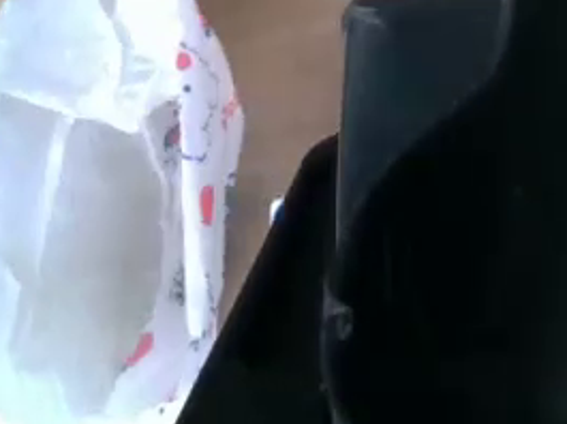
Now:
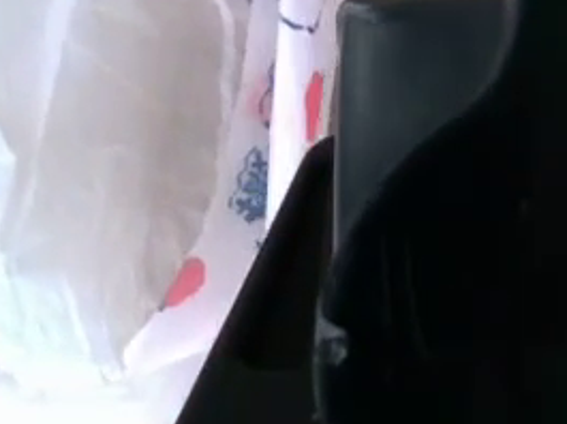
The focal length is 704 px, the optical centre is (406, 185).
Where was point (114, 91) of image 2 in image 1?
[85, 236]
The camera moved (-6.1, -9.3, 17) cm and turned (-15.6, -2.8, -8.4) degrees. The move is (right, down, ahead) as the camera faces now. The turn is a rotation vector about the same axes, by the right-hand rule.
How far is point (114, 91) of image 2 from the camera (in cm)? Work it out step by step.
Match in image 1: (85, 236)
Lens distortion: small
Without the rotation = (85, 236) rotated by (15.6, 2.8, 8.4) degrees = (128, -2)
Disparity in y = -2 - 91 = -93 px
Pixels from centre = -2 - 185 = -187 px
Depth = (focal length · move down - pixels from centre · move ahead) / disparity = (704 · (-9.3) - (-187) · 17) / (-93) = (-6547.2 - (-3179)) / (-93) = -3368.2 / (-93) = 36.2 cm
